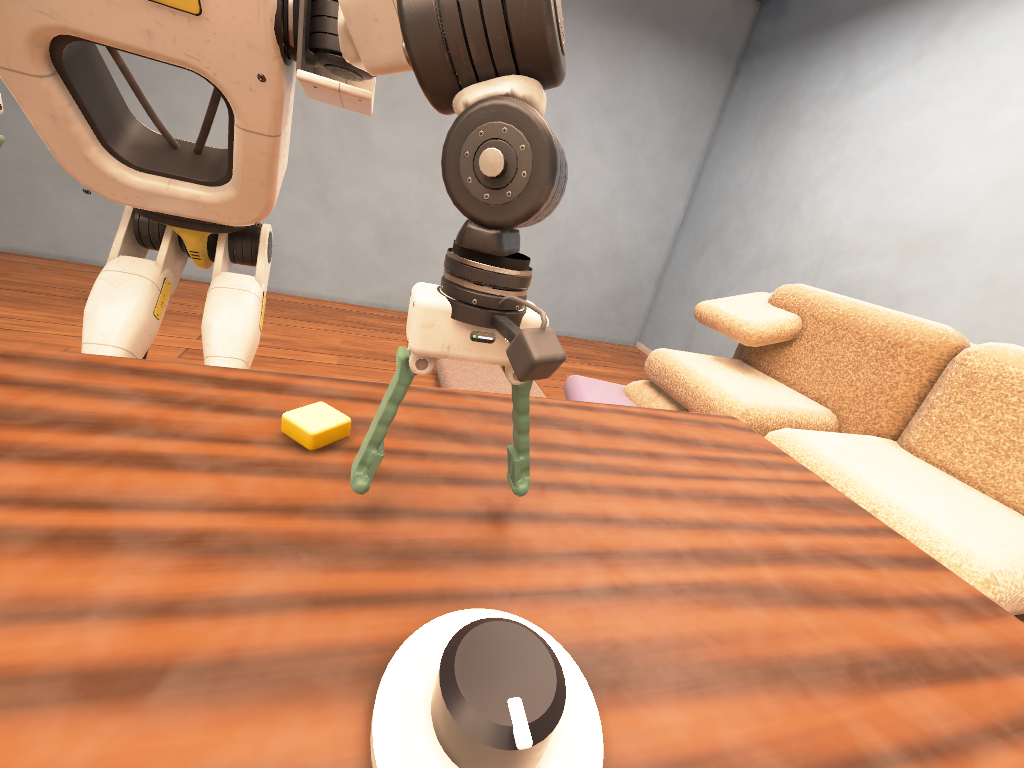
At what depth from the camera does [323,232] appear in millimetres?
3218

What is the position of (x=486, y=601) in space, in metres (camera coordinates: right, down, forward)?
(-0.019, 0.161, 0.326)

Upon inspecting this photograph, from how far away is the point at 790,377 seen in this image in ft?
6.655

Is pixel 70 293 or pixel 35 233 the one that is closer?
pixel 70 293

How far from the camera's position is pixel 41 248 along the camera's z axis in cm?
283.4

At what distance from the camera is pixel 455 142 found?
0.260 metres

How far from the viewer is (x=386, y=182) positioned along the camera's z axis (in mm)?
3185

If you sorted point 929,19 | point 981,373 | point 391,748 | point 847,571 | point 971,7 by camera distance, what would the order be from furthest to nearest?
point 929,19 > point 971,7 > point 981,373 > point 847,571 > point 391,748

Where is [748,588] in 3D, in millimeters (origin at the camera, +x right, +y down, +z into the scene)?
(218, 188, 405)

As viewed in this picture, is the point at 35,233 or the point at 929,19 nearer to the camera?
the point at 929,19

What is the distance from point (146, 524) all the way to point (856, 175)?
3.417 m

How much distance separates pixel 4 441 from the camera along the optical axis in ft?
1.172

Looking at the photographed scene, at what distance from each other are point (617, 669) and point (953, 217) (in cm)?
288.1

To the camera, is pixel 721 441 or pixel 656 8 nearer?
pixel 721 441

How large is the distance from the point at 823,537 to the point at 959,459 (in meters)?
1.441

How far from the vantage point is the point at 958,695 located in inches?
13.74

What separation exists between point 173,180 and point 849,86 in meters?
3.492

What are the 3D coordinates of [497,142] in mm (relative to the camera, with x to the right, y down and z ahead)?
(-8, -139, 253)

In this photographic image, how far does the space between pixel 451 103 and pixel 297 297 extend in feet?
11.370

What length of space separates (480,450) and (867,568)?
442 mm

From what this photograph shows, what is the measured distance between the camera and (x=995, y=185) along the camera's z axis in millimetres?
1960

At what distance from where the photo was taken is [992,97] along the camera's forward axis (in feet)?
6.561

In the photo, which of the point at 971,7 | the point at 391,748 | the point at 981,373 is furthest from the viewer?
the point at 971,7
